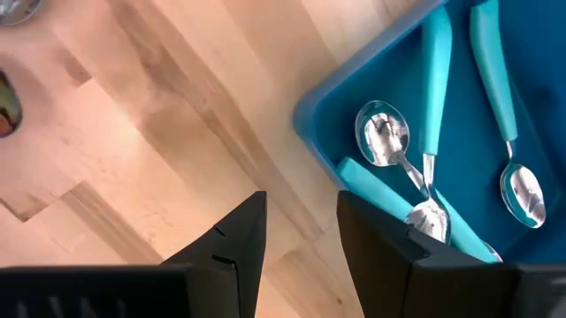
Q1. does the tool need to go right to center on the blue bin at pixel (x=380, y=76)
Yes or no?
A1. Yes

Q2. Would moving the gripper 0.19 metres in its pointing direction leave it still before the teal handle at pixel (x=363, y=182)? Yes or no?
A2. No

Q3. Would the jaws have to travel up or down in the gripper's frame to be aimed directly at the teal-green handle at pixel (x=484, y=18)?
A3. up

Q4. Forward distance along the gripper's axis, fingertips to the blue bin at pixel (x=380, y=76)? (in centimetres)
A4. 11.9

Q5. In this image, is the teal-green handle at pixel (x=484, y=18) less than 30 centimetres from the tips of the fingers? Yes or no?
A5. Yes

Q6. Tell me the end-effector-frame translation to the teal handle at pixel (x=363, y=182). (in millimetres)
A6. right 44, down 29 and forward 83

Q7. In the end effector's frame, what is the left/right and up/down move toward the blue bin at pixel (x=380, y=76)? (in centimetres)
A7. right 6.0 and up 3.8

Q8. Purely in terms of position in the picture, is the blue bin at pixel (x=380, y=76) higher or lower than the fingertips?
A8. Higher

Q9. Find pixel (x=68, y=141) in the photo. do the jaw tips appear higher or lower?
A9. Lower

